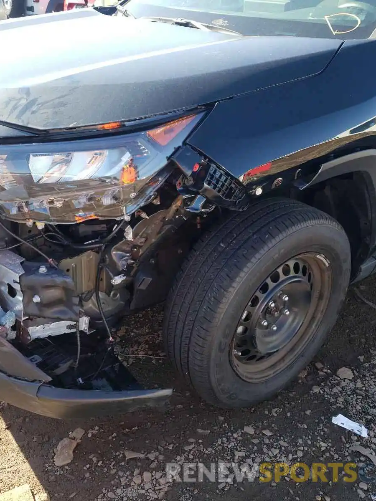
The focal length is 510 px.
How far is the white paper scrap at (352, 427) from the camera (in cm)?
234.2
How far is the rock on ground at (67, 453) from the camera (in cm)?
221.7
